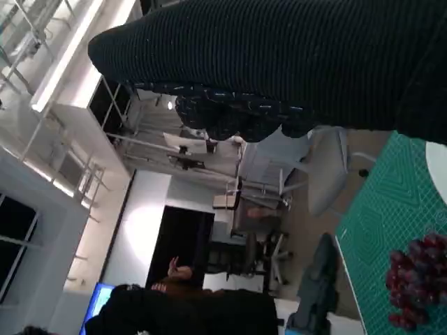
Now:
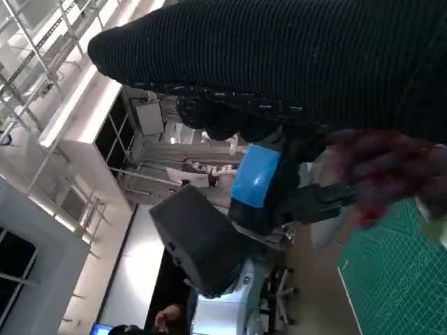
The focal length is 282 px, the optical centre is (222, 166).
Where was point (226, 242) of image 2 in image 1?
moved
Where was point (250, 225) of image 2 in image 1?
moved
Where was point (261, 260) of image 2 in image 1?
moved
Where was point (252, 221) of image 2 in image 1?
moved
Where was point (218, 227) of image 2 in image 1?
moved
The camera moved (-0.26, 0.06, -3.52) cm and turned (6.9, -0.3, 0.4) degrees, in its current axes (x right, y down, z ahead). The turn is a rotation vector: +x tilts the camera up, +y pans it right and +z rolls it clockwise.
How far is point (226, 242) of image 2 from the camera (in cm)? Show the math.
In image 1: it moved, so can't triangulate
Depth: about 16.2 cm
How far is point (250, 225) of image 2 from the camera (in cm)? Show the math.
In image 1: it moved, so can't triangulate
Depth: about 17.9 cm
